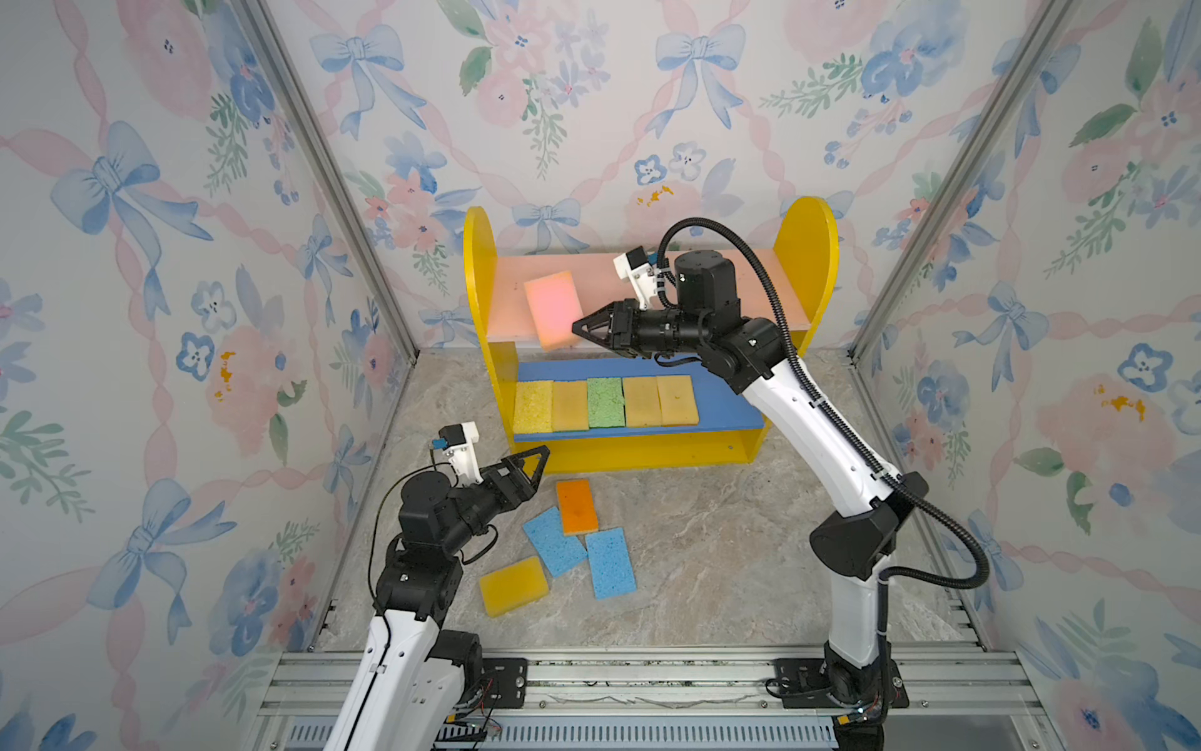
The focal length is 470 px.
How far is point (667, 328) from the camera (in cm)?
59.7
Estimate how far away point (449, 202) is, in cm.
95.8
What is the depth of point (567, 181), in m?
0.933
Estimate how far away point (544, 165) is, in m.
0.904
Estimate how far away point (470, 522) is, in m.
0.619
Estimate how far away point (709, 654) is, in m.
0.800
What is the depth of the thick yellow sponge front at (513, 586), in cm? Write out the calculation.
Real size ≈ 11.9 cm
Edge pixels: (481, 597), (545, 575)
Size in the image = √((545 - 481)² + (597 - 575)²) = 68 px
Depth = focal length · real size / size in the image = 470 · 11.9 / 68 = 82.2 cm
